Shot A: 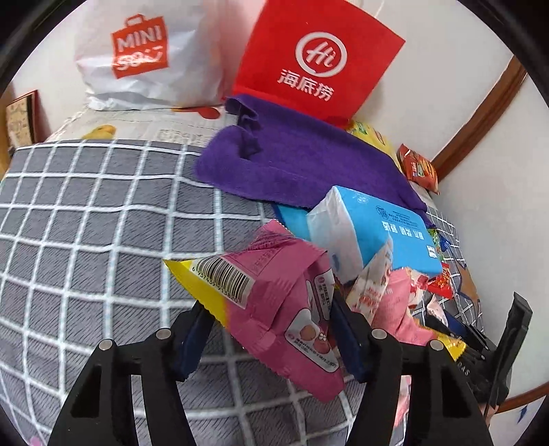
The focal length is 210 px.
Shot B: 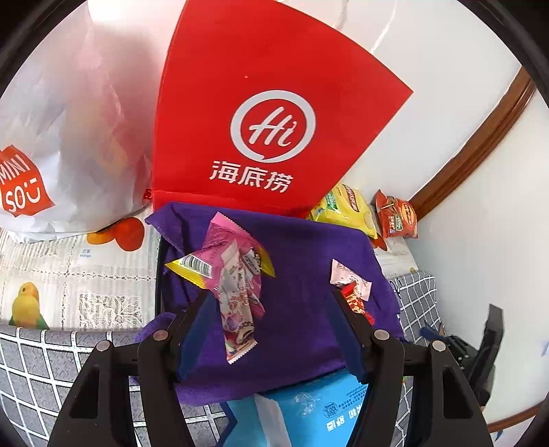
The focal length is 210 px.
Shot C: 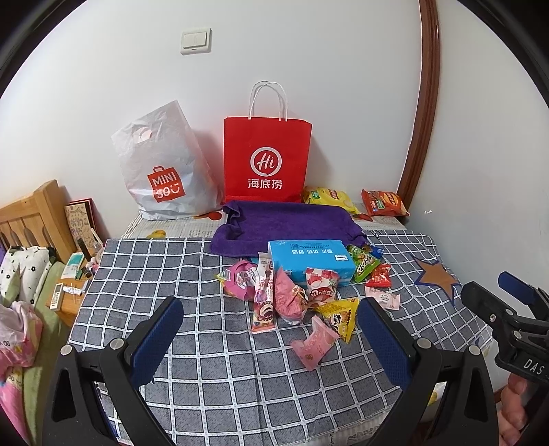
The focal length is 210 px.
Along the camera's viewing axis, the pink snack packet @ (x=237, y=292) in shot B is 17 cm out.
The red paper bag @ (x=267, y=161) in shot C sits 54 cm from the camera.
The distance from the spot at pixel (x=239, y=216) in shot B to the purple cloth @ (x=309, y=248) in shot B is 12 cm.
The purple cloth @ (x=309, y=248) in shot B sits 32 cm from the camera.
